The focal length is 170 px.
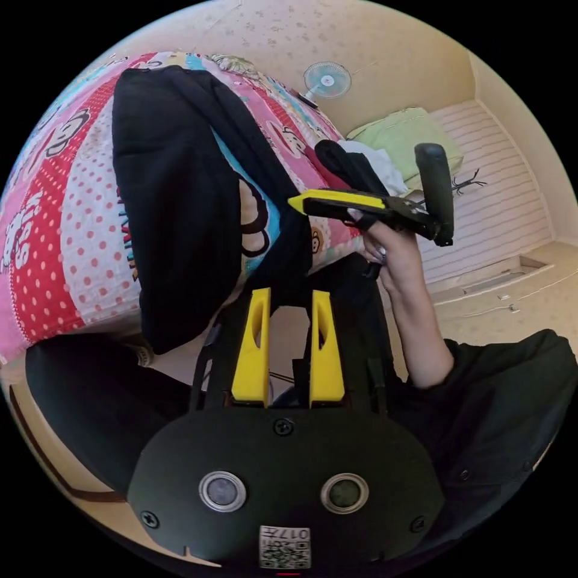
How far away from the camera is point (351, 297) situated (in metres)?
0.448

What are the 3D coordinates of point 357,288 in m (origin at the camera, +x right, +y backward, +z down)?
(0.182, -0.457, -0.022)

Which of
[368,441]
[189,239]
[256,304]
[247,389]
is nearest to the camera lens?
[368,441]

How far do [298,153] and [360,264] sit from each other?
0.394m

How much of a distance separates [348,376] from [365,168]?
655mm

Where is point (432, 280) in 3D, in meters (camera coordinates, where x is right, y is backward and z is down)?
(1.868, -1.818, -0.218)

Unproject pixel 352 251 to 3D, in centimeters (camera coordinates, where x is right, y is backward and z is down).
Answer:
(18.2, -49.3, -13.8)

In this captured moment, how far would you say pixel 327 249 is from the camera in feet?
1.258

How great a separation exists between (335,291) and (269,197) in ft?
0.996

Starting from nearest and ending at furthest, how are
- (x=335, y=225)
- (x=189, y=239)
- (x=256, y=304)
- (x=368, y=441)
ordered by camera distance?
(x=368, y=441)
(x=256, y=304)
(x=189, y=239)
(x=335, y=225)

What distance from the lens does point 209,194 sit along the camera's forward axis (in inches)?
6.24

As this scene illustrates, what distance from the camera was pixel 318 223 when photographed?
0.337m

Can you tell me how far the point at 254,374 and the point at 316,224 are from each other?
329 millimetres

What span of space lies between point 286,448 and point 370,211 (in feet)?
0.623

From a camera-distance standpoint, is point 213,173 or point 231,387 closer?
point 231,387

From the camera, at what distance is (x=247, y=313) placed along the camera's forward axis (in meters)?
0.098

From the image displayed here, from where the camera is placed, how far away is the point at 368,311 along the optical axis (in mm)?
422

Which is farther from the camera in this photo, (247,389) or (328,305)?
(328,305)

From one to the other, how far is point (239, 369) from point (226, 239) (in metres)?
0.160

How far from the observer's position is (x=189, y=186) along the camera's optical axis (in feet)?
0.470

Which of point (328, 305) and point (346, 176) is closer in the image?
point (328, 305)

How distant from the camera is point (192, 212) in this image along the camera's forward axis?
150 millimetres

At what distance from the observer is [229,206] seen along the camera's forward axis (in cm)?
17.8
